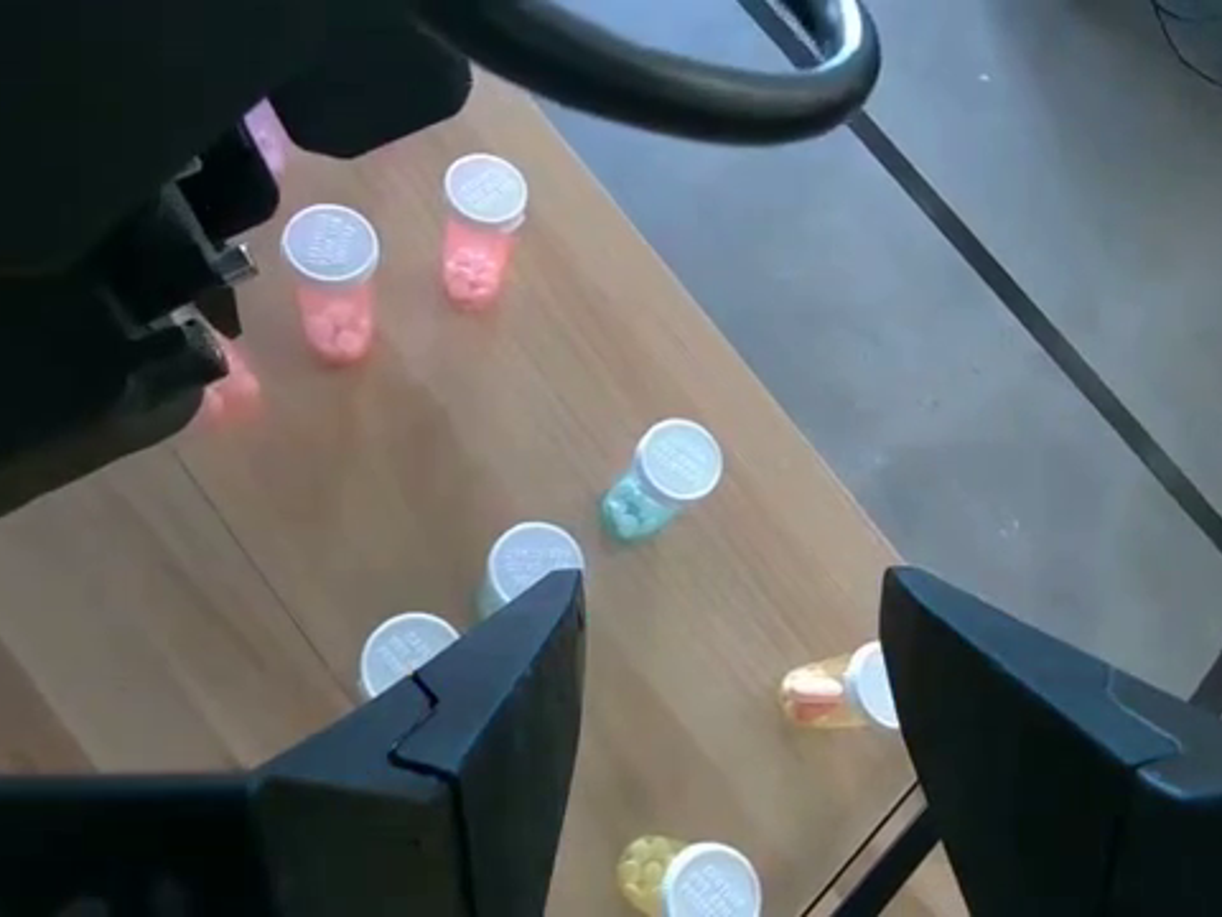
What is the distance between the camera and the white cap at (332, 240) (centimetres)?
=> 24.3 centimetres.
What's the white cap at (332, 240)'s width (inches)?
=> 1.1 inches.
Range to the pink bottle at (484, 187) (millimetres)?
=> 266 millimetres.
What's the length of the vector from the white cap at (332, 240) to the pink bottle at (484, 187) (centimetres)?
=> 5.2 centimetres.
